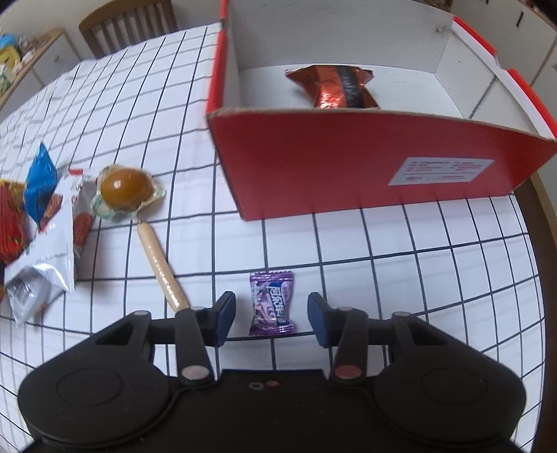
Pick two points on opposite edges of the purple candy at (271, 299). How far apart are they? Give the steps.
Actual size ≈ 4.3 cm
Opposite edges: (271, 272), (272, 334)
Size in the image = √((272 − 271)² + (334 − 272)²) = 62 px
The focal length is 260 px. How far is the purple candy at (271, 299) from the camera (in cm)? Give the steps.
Distance = focal length × actual size / size in the image = 260 × 4.3 / 62 = 18.0 cm
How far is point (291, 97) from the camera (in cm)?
24.0
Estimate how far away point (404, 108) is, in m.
0.234
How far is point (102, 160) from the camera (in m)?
0.230
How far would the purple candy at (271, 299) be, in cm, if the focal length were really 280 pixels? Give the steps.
Distance = focal length × actual size / size in the image = 280 × 4.3 / 62 = 19.4 cm
